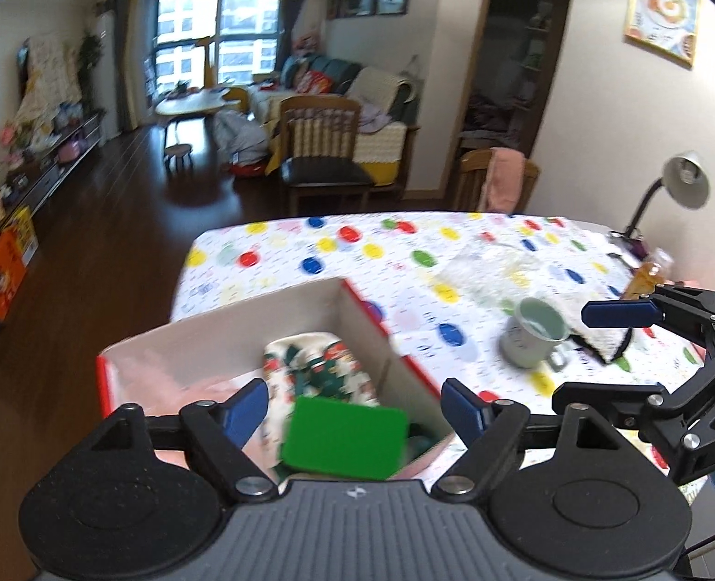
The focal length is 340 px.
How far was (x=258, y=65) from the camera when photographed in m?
3.865

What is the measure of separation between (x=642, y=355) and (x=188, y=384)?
0.770 meters

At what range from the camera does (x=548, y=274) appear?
0.653 m

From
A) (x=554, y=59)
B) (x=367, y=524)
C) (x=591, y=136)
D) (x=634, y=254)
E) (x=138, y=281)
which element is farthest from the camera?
(x=554, y=59)

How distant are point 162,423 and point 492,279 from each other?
60.8 cm

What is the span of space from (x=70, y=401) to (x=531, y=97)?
3.971 meters

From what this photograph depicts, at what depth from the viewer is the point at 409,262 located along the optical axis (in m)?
0.612

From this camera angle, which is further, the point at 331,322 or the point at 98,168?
the point at 98,168

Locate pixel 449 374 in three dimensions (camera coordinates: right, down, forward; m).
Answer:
(0.122, 0.111, 0.436)

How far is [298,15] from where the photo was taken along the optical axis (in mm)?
3434

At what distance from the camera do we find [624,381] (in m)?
0.450

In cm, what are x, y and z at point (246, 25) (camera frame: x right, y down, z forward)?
(-146.6, -355.7, 341.8)

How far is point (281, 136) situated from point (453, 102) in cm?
121.3

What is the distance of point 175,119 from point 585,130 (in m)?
3.409

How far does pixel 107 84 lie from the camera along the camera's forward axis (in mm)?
2815

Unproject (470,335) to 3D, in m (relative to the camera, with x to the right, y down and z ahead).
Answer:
(0.168, 0.067, 0.495)

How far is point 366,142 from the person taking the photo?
1911 millimetres

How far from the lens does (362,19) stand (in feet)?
8.136

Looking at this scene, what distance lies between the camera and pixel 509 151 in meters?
1.209

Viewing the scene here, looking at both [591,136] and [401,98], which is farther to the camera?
[401,98]

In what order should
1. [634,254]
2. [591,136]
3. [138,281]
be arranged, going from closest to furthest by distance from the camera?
1. [634,254]
2. [591,136]
3. [138,281]

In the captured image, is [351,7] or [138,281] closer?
[138,281]

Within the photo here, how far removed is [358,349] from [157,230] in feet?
6.495
